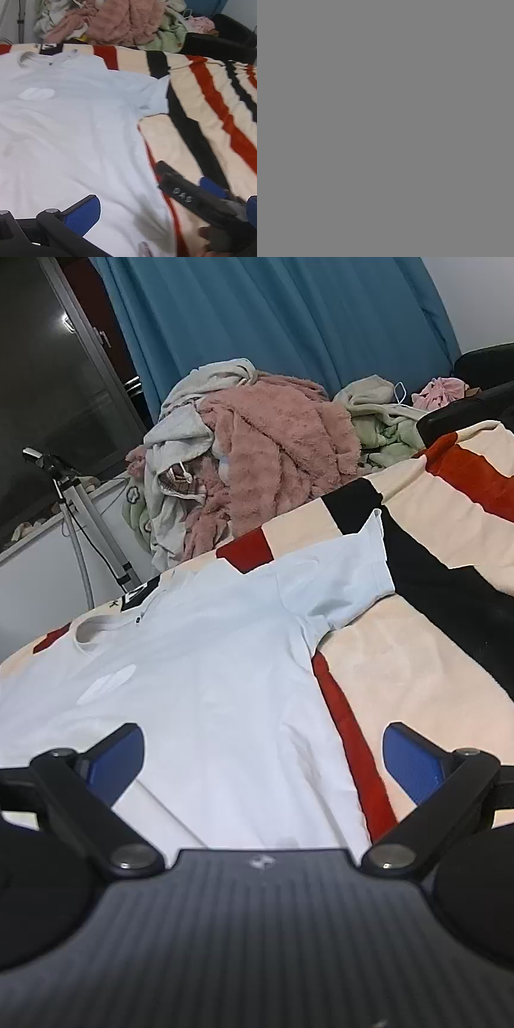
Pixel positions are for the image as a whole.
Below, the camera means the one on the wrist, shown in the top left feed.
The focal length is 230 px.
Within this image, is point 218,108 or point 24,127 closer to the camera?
point 24,127

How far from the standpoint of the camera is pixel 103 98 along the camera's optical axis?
0.61 metres

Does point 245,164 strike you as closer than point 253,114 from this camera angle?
Yes

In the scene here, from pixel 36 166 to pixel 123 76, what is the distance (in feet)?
1.38

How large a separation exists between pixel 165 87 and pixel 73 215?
2.243 feet

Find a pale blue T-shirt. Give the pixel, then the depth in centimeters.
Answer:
(44, 138), 47.4 centimeters

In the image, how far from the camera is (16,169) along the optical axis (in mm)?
401

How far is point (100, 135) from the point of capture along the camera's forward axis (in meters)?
0.52

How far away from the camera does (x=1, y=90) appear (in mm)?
557

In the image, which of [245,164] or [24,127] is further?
[245,164]

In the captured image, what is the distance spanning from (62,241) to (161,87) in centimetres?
71.0

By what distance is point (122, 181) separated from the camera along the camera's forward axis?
444mm

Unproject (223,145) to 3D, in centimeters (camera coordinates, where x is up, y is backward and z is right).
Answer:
(-4.6, -60.2, 26.8)

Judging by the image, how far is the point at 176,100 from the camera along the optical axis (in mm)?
728

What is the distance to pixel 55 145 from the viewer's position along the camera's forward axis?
1.526ft

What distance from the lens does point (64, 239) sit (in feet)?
0.24

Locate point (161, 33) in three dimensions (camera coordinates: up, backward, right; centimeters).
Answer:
(65.1, -143.5, 19.9)

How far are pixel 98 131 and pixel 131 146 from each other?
0.273ft
